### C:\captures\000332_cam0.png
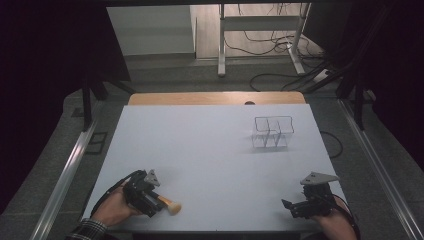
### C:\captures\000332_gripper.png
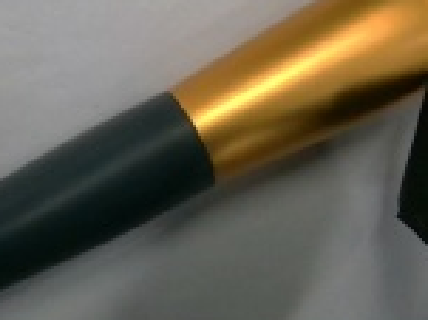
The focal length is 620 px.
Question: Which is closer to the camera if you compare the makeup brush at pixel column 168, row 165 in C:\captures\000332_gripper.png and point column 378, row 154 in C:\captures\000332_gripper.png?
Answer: makeup brush at pixel column 168, row 165 in C:\captures\000332_gripper.png

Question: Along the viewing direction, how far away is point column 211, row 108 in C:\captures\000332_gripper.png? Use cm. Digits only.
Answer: 9.4

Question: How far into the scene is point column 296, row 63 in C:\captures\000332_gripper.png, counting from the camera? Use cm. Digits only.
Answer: 9.6

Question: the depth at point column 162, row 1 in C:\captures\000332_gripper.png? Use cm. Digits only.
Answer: 10.7

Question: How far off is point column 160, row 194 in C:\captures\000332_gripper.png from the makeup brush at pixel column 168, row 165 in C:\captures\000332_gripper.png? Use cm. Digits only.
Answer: 0.5

